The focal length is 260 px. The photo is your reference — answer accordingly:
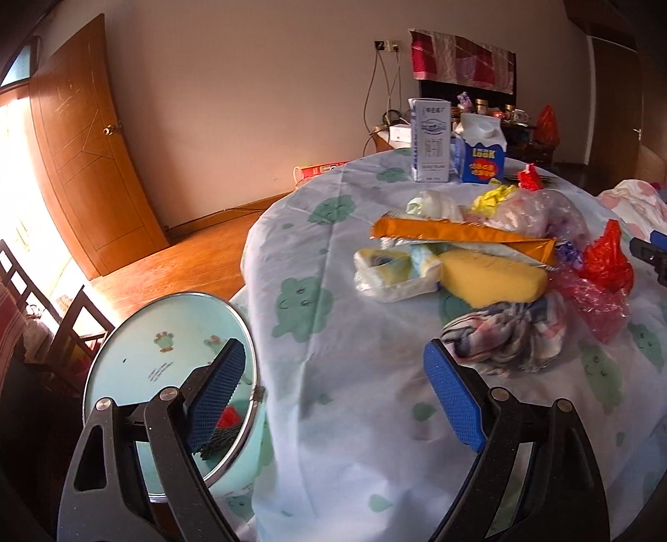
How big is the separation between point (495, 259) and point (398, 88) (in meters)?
1.774

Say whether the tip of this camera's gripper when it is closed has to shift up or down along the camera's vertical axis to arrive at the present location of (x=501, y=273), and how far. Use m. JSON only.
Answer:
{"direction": "up", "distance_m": 0.035}

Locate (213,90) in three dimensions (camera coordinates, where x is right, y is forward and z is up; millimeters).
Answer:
(-734, 1141, 1114)

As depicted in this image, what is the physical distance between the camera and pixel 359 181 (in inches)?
14.68

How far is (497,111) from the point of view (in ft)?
3.958

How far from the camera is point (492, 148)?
0.310 m

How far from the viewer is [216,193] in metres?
1.583

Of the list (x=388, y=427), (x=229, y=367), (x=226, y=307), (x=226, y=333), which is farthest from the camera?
(x=226, y=333)

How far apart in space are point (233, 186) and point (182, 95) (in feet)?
2.464

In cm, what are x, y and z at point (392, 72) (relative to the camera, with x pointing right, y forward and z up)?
(38.4, 128.3, 133.2)

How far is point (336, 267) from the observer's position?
0.760 ft

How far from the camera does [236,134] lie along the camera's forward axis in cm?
137.0

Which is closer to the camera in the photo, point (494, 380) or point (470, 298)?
point (494, 380)

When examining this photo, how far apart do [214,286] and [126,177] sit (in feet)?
3.308

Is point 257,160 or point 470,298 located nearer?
point 470,298

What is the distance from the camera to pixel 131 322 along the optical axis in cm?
23.4

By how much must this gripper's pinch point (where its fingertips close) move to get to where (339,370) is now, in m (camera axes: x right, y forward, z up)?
(0.003, 0.023, -0.025)

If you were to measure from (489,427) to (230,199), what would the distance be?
1.847 meters

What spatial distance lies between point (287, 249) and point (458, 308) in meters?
0.171

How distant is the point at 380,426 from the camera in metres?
0.119

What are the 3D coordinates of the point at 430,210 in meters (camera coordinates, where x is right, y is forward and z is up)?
(0.092, 0.231, 0.061)

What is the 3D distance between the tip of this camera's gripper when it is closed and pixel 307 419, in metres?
0.051

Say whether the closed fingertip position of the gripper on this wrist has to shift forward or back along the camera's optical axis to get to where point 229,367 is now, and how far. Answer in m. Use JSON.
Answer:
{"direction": "back", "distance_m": 0.036}

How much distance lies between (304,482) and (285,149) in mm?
1716

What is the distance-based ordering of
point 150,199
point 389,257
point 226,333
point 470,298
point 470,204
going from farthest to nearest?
point 150,199 → point 470,204 → point 226,333 → point 389,257 → point 470,298

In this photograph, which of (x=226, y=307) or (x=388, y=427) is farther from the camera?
(x=226, y=307)

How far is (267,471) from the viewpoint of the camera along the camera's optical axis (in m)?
0.142
